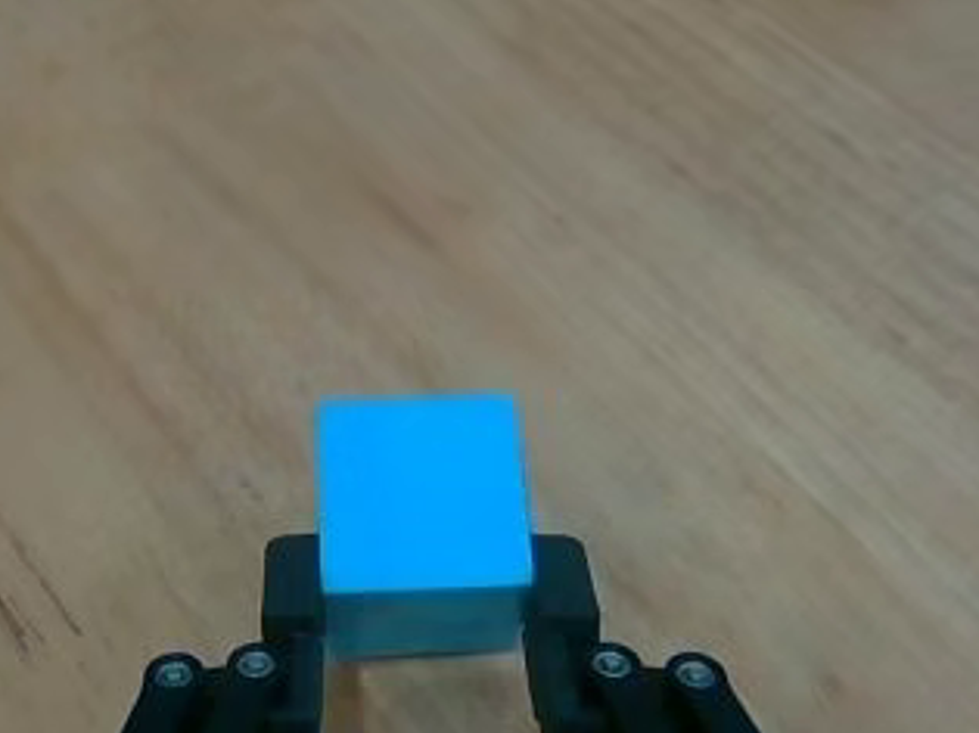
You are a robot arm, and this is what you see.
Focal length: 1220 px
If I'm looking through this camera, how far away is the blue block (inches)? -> It's 6.7 inches away.
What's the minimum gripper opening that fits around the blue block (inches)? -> Somewhere near 1.1 inches.
